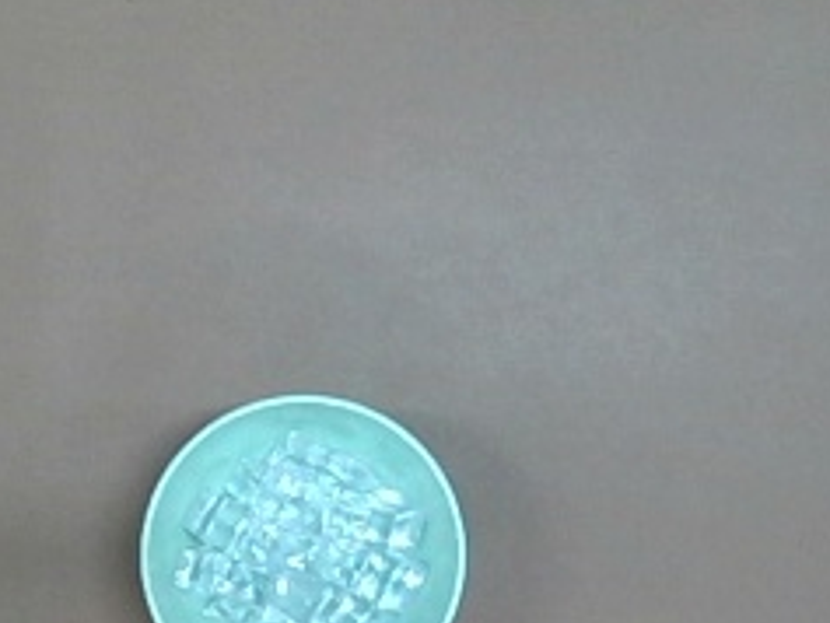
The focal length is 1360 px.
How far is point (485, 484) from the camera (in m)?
0.619
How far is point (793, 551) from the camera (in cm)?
62.4
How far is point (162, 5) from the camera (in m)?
0.594
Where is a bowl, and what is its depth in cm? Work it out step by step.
Position in the image: (183, 589)
Opposite edges: (141, 556), (467, 556)
Span in pixels = 467 - 141 = 326 px
True span ≈ 14.0 cm
Distance = focal length · true span / span in pixels = 1360 · 14.0 / 326 = 58.4 cm
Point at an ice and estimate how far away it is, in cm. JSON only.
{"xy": [309, 544], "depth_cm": 59.9}
